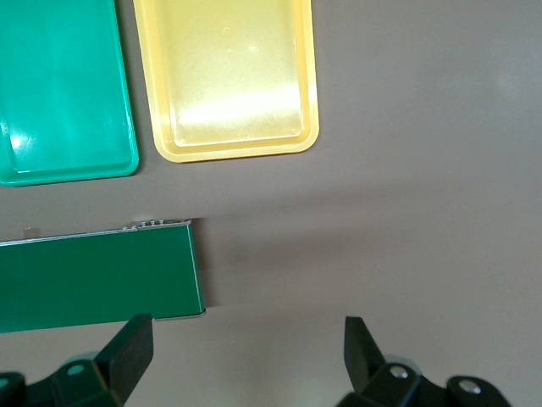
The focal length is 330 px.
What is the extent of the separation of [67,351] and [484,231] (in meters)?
0.804

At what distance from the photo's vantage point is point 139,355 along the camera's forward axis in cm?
13.5

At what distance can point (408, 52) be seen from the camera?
1.711 ft

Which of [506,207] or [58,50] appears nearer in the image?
[58,50]

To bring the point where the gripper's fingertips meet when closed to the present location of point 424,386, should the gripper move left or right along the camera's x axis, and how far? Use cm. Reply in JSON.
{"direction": "right", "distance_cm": 5.8}

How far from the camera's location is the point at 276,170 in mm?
557

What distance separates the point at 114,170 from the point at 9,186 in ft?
0.597

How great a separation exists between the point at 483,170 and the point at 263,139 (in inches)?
14.90

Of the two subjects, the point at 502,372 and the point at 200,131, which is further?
the point at 502,372

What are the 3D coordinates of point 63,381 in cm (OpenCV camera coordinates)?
(-6.5, 5.5, 10.1)

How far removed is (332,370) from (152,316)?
351mm

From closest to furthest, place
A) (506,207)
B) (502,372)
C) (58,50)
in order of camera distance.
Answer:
(58,50) < (506,207) < (502,372)

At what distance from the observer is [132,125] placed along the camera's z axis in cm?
52.9

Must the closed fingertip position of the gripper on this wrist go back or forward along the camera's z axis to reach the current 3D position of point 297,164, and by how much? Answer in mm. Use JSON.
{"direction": "forward", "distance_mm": 391}

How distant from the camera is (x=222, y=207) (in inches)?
22.42

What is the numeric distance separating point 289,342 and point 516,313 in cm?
42.4

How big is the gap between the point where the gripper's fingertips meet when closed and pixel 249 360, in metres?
0.518

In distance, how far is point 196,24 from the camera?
0.516 meters

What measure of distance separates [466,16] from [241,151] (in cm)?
41.3

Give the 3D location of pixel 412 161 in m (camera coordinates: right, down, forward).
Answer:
(0.235, -0.073, 0.552)

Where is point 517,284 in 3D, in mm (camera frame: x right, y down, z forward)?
(444, 145, 590)

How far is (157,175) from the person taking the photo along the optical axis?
1.839 feet

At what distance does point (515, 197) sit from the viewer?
562 mm

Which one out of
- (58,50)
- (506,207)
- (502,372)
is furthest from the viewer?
(502,372)

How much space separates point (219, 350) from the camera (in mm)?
619

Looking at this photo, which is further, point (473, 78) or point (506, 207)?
point (506, 207)

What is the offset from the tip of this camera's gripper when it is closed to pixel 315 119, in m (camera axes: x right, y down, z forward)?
(0.078, -0.194, 0.355)
